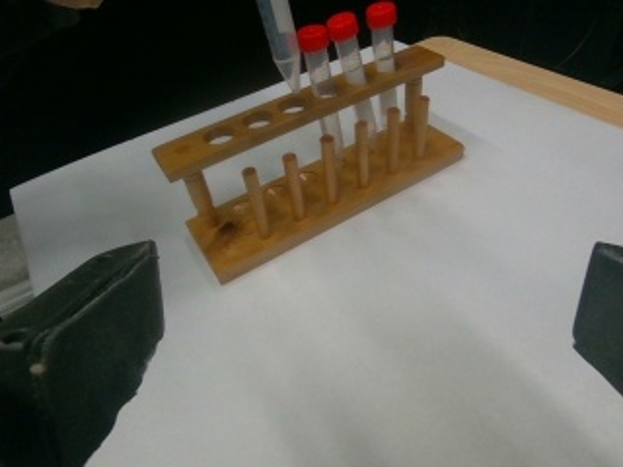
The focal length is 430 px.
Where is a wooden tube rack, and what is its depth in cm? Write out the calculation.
Pixel: (248, 228)
Edge pixels: (197, 211), (428, 102)
Size in pixels = √((428 − 197)² + (211 − 102)²) = 255 px
True size ≈ 19.7 cm
Depth = focal length × true size / size in pixels = 430 × 19.7 / 255 = 33.2 cm
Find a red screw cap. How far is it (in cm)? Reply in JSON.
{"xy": [312, 34], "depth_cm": 28.4}
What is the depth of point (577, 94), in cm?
48.0
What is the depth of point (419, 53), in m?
0.352
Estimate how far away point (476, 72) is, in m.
0.499
